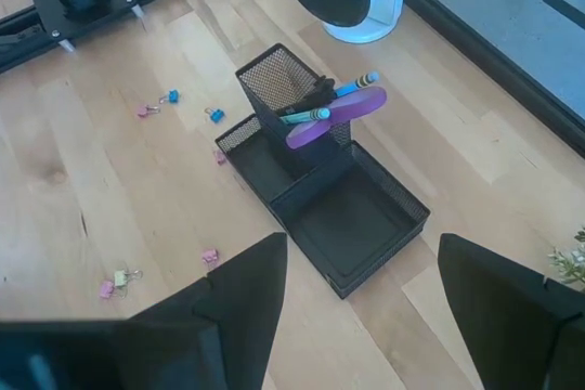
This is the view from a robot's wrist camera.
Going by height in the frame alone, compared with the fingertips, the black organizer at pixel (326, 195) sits higher.
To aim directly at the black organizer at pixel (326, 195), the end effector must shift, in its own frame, down.
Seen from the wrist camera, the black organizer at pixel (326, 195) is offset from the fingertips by 2.0 cm left.
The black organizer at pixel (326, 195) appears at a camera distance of 37.0 cm.
